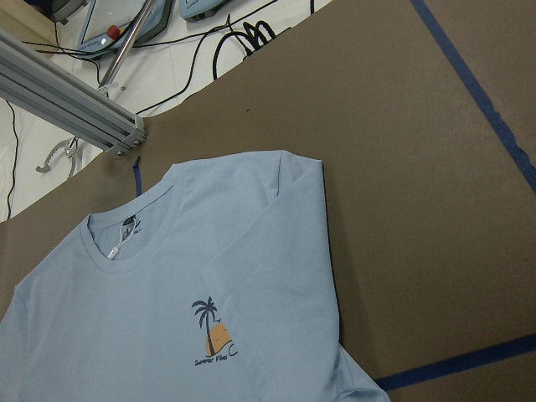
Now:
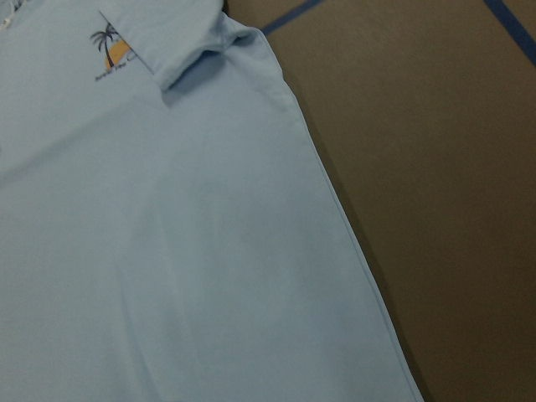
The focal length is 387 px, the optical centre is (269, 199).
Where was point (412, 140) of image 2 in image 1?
out of view
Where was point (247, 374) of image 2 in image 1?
out of view
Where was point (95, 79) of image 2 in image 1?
[195, 363]
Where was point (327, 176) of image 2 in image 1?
out of view
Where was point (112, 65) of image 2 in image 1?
[213, 353]
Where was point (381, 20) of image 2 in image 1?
out of view
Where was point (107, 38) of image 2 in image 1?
[209, 313]
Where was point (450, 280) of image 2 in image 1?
out of view
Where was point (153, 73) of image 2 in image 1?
[256, 389]
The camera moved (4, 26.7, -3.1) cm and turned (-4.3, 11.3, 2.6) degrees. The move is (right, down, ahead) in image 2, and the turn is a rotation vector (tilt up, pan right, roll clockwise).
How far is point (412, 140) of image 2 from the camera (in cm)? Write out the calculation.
In image 1: out of view, so can't triangulate
Depth by eye ≈ 27.9 cm
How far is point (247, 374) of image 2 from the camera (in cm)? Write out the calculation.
In image 1: out of view, so can't triangulate
Depth by eye ≈ 27.7 cm
